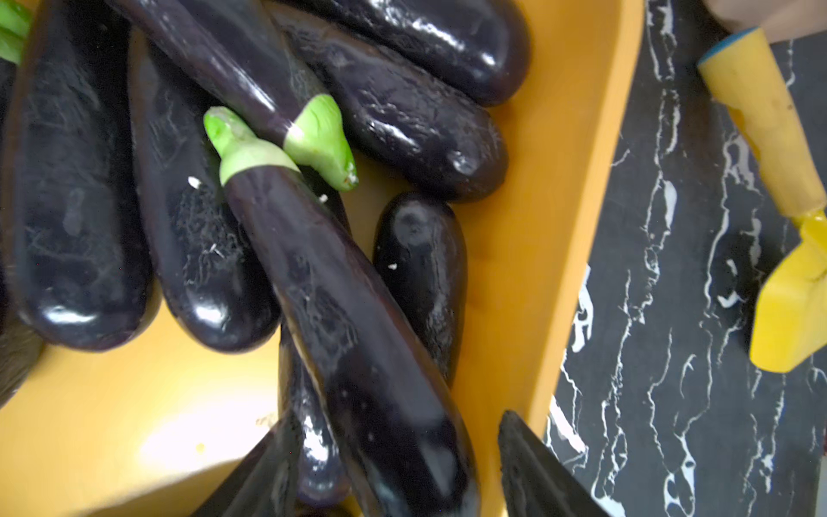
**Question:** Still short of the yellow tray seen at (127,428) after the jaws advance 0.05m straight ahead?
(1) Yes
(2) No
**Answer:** (2) No

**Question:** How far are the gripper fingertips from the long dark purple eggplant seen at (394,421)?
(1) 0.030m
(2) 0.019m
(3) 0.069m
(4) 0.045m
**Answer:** (2) 0.019m

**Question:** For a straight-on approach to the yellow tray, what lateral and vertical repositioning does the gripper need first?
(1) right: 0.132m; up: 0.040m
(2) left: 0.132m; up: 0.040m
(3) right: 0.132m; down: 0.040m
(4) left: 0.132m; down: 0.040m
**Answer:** (4) left: 0.132m; down: 0.040m

